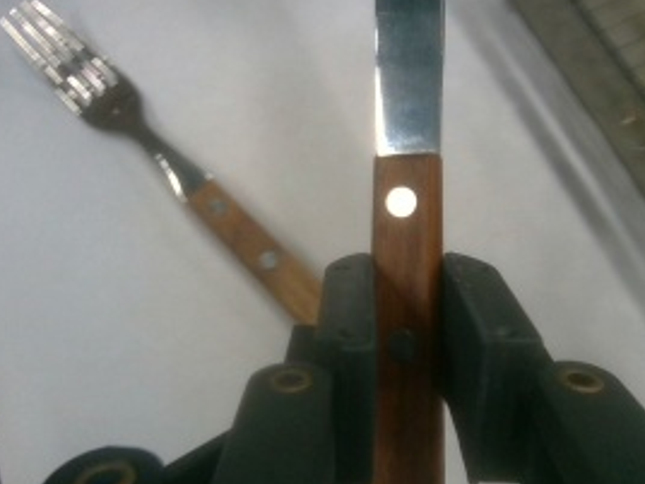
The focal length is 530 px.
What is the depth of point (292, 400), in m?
0.064
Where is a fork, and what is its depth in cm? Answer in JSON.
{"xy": [92, 87], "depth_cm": 20.7}
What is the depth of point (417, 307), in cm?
8.6
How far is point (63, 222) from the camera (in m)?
0.192
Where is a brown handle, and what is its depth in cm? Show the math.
Pixel: (265, 258)
Edge pixels: (245, 266), (272, 238)
Size in the image = √((272 - 245)² + (266 - 238)²) = 39 px
Real size ≈ 1.3 cm
Depth = focal length · real size / size in the image = 530 · 1.3 / 39 = 17.7 cm
